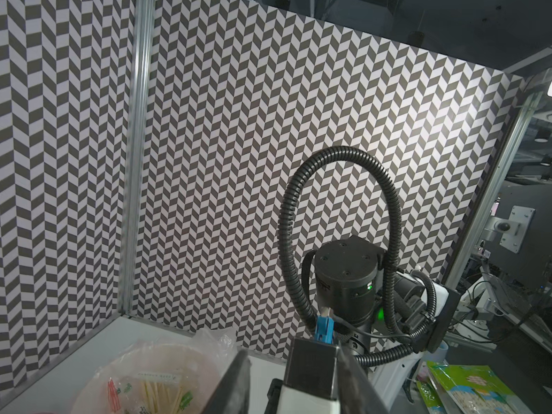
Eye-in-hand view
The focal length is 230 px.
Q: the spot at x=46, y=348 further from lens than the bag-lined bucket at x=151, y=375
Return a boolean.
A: true
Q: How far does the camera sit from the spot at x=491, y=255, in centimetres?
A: 65.0 cm
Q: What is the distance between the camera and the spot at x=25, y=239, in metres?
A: 0.464 m
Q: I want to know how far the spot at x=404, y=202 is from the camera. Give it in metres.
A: 0.632 m
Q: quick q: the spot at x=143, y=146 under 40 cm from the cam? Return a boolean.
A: false
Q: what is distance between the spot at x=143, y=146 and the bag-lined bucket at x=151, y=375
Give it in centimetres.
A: 53.3 cm
